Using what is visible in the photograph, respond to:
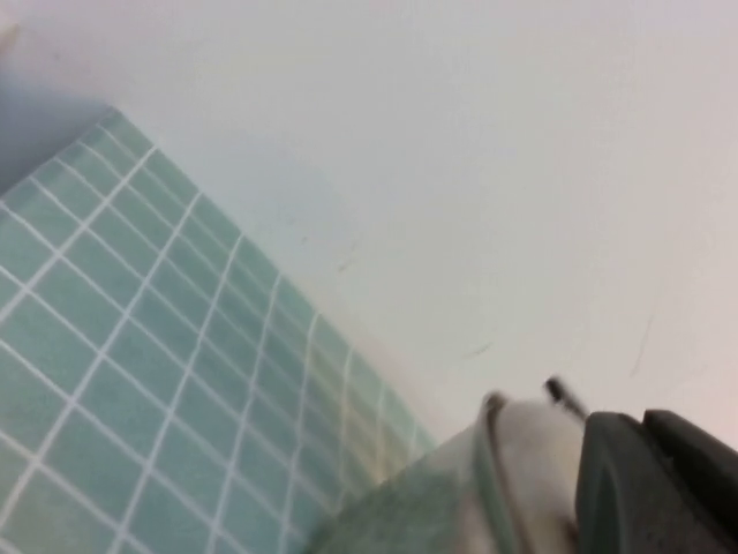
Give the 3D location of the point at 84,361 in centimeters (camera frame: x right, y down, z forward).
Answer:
(-14.2, 3.9, 35.6)

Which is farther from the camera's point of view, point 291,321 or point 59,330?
point 291,321

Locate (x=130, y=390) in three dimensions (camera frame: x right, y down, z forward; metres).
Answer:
(-0.125, 0.056, 0.373)

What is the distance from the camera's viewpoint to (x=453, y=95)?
1.854ft

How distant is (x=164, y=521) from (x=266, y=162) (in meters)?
0.339

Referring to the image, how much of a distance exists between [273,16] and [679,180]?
35.6 cm

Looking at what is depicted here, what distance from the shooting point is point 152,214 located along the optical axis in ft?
1.681

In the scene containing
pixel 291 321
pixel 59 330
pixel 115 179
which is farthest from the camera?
pixel 291 321

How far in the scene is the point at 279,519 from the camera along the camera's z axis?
0.421 m

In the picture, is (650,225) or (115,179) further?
(650,225)

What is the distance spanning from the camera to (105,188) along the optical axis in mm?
479

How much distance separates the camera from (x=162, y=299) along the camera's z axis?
453 millimetres

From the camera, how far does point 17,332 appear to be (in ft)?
1.083

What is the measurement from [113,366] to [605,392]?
486mm

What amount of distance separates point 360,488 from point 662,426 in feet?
1.485

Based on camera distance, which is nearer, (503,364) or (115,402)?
(115,402)

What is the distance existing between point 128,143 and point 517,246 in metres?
0.338

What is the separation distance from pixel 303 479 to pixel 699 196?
1.314 ft

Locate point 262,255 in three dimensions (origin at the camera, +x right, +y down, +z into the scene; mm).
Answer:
(-94, -28, 634)

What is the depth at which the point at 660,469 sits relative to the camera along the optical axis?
0.295ft

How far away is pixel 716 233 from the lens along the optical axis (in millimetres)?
605

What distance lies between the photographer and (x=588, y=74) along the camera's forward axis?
550 millimetres

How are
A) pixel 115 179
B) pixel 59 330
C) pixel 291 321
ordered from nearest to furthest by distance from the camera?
pixel 59 330 < pixel 115 179 < pixel 291 321
